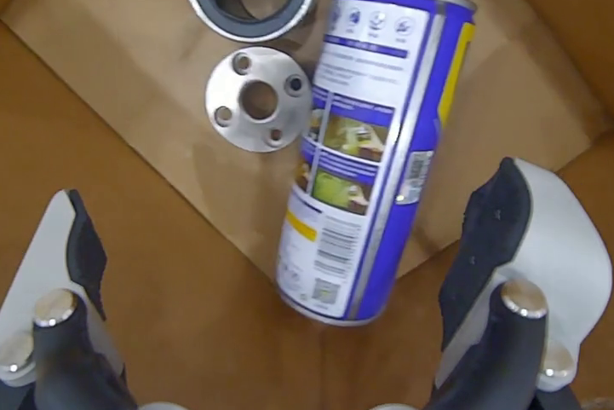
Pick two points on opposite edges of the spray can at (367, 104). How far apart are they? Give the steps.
Actual size: about 6.0 cm
Opposite edges: (312, 88), (443, 126)
Size in pixels = sqrt((443 - 312)^2 + (126 - 88)^2) = 136 px
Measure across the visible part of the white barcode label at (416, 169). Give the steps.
Actual size: about 2.5 cm
Opposite edges: (406, 203), (422, 151)
Size in pixels = sqrt((422 - 406)^2 + (203 - 151)^2) = 54 px
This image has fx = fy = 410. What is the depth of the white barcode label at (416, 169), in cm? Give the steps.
Depth = focal length * actual size / size in pixels = 410 * 2.5 / 54 = 19.0 cm
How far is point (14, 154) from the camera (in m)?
0.179
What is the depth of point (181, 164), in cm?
25.5
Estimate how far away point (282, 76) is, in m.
0.209
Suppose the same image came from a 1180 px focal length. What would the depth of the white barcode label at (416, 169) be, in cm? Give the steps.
Depth = focal length * actual size / size in pixels = 1180 * 2.5 / 54 = 54.6 cm
